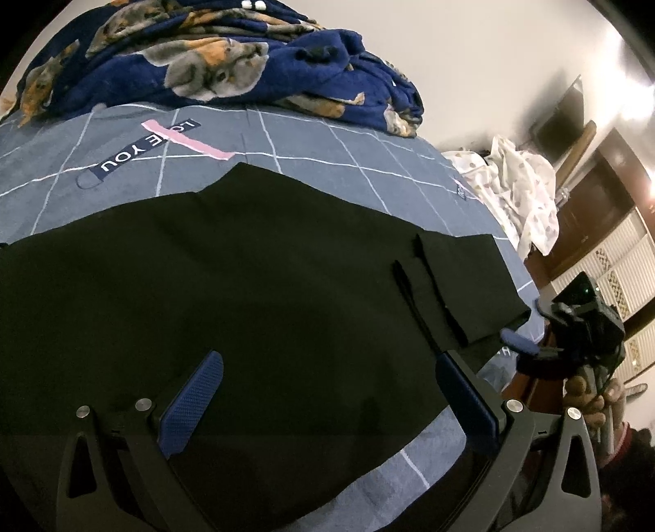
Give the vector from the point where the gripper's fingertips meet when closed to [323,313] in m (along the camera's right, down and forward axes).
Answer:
(-0.003, -0.011, 0.036)

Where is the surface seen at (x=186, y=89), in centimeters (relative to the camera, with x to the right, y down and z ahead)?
(-18.6, -24.7, 22.2)

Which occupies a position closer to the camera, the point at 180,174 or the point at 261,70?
the point at 180,174

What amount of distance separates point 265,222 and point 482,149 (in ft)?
4.22

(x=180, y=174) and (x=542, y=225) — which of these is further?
(x=542, y=225)

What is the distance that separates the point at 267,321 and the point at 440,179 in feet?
1.67

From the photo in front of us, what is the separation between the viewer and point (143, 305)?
11.3cm

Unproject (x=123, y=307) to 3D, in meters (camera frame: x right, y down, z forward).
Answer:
(-0.115, 0.017, 0.106)

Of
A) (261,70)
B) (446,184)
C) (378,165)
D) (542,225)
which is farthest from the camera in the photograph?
(542,225)

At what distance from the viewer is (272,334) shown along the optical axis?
144mm

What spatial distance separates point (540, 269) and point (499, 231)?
135.62 inches

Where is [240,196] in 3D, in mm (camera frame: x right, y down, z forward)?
(-68, -63, 180)

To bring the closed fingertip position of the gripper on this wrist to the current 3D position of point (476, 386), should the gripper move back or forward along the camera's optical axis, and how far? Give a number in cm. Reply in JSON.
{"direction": "back", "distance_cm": 5.7}

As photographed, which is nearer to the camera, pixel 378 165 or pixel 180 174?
pixel 180 174

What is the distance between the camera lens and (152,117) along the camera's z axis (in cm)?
20.6

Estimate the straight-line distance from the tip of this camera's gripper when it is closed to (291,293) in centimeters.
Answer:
4.7

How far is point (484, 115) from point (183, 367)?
124.1cm

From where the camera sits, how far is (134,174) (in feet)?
0.54

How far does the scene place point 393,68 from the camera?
451 millimetres

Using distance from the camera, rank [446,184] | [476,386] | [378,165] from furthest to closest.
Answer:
1. [446,184]
2. [378,165]
3. [476,386]

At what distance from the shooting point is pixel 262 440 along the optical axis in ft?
0.35

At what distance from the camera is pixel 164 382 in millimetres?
100

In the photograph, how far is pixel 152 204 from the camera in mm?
143

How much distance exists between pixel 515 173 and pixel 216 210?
119.1 centimetres

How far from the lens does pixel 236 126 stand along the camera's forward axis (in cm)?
26.4

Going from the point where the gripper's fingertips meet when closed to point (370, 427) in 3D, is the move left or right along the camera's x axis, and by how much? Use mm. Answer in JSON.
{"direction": "right", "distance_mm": 27}
